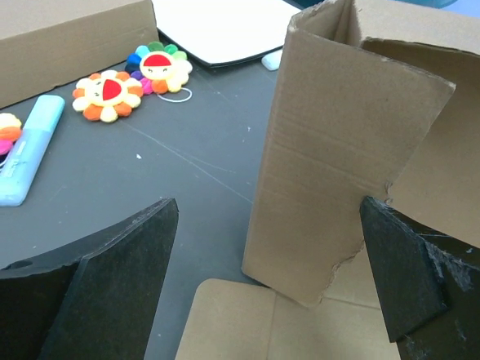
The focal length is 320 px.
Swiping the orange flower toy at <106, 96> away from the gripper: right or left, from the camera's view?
left
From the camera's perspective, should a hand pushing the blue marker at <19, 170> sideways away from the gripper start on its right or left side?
right
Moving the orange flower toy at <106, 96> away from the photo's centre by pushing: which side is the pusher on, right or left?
right
